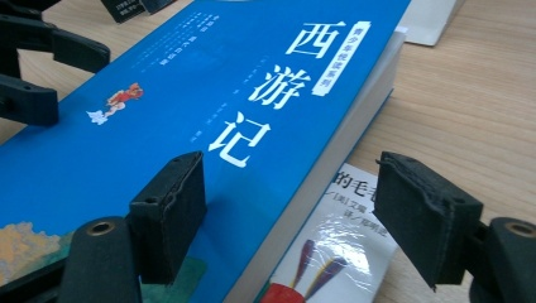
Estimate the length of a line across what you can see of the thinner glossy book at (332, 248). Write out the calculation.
Real size ≈ 3.8 cm
Endpoints: (302, 229), (382, 279)
Size in pixels = √((382 − 302)² + (279 − 229)²) = 94 px
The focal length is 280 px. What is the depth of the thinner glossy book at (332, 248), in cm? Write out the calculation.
Distance = focal length × real size ÷ size in pixels = 280 × 3.8 ÷ 94 = 11.3 cm
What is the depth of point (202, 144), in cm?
10.8
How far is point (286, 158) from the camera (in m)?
0.107
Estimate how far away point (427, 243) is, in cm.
7.0
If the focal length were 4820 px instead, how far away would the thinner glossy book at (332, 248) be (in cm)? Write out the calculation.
Distance = focal length × real size ÷ size in pixels = 4820 × 3.8 ÷ 94 = 194.9 cm
